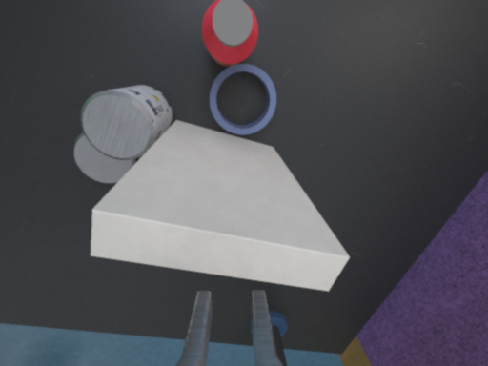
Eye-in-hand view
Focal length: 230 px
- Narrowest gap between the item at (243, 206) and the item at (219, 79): 0.009 meters
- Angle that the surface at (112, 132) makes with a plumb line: 90 deg
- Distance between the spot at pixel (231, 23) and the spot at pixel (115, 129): 0.157 meters
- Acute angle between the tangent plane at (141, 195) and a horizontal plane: 90 deg
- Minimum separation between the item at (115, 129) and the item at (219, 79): 0.058 meters
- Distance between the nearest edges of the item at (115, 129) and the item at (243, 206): 0.006 meters
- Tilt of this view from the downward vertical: 26 deg
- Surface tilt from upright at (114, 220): 89 deg
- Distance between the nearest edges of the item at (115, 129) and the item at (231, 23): 0.086 meters
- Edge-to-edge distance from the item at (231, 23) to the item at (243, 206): 0.092 meters
